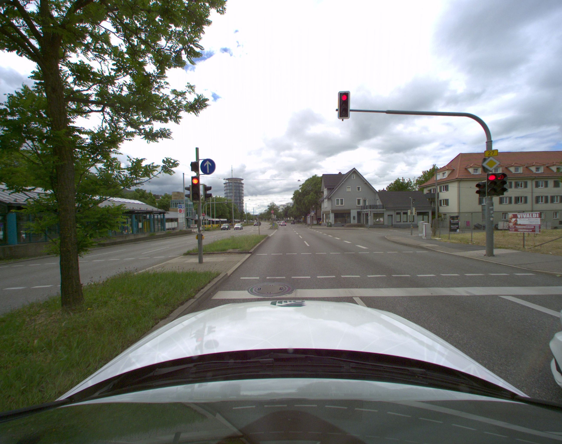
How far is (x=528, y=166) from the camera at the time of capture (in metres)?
40.8

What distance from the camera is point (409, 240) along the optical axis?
46.2ft

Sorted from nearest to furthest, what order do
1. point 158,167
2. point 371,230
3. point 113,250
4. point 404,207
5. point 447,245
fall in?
point 158,167
point 447,245
point 113,250
point 371,230
point 404,207

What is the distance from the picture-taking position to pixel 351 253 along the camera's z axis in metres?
9.79

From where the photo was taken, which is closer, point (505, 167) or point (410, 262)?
point (410, 262)

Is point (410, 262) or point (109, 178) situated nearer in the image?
point (109, 178)

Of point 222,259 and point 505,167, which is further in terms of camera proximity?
point 505,167

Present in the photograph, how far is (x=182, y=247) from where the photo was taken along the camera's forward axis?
13.7 m

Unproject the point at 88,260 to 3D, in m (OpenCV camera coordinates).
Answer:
(-9.56, 1.89, 10.23)

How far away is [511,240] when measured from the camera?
459 inches

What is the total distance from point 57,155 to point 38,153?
40 centimetres

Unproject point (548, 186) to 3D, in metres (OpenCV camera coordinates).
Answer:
(49.43, -6.37, 39.48)

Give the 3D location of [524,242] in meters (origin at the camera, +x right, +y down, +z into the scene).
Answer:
(12.27, 1.09, 10.79)

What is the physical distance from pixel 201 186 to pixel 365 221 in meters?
39.5

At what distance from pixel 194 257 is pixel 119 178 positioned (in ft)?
19.1

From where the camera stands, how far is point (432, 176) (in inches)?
2163

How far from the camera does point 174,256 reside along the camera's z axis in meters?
9.87

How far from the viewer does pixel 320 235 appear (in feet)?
70.7

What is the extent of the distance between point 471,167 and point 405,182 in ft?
39.1

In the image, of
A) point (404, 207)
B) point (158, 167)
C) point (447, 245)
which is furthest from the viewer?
point (404, 207)

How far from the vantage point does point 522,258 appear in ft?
24.4

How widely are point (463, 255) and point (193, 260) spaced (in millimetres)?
11178

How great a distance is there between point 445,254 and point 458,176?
39771mm
